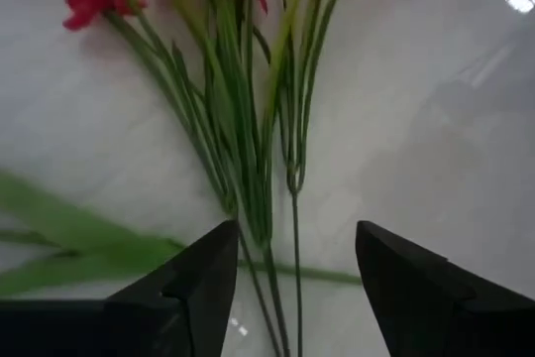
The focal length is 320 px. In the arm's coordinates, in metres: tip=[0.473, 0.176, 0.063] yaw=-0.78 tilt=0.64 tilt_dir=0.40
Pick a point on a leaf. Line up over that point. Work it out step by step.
Leaf: at (70, 227)
Going straight down, the gripper lands at: (264, 243)
Error right in the picture ≈ -0.083 m
Error up in the picture ≈ 0.005 m
Picture right, in the arm's axes = (cos(yaw), sin(yaw)) = (cos(-0.78), sin(-0.78)) = (0.711, -0.703)
Picture up, in the arm's axes = (-sin(yaw), cos(yaw)) = (0.703, 0.711)
Move = error right * picture right + error up * picture up = -0.083 * (0.711, -0.703) + 0.005 * (0.703, 0.711) = (-0.055, 0.062) m
Target = tip + move = (0.473, 0.176) + (-0.055, 0.062) = (0.418, 0.238) m
Distance to move = sqrt((-0.055)^2 + 0.062^2) = 0.083 m
Already lined up (within 0.02 m)? 0.083 >= 0.02, so no
